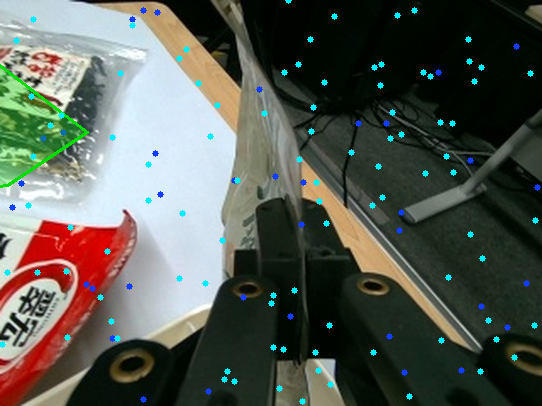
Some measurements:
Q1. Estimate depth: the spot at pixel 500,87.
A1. roughly 1718 millimeters

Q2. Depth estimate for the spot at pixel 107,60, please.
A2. roughly 442 millimeters

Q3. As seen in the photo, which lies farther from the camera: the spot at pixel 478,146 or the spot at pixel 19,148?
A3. the spot at pixel 478,146

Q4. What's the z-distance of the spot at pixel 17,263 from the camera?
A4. roughly 272 millimeters

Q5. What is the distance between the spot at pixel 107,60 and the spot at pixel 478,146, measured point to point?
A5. roughly 1894 millimeters

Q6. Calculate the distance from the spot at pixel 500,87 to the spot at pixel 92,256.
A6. roughly 1950 millimeters

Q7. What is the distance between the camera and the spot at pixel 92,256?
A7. roughly 281 millimeters

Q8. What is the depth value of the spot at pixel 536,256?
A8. roughly 1492 millimeters

